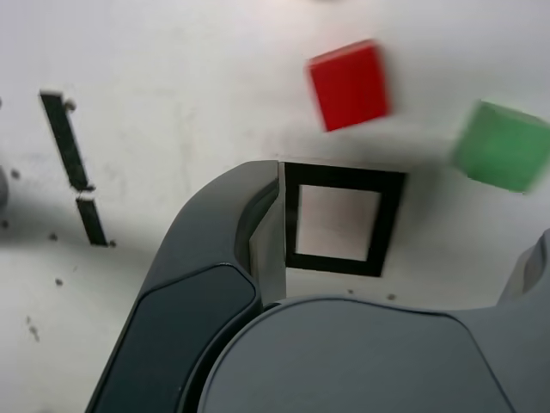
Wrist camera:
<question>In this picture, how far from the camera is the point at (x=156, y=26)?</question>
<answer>Estimated at 222 mm.</answer>
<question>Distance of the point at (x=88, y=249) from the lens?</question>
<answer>Its depth is about 335 mm.</answer>
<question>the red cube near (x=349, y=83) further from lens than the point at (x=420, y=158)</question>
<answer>nope</answer>
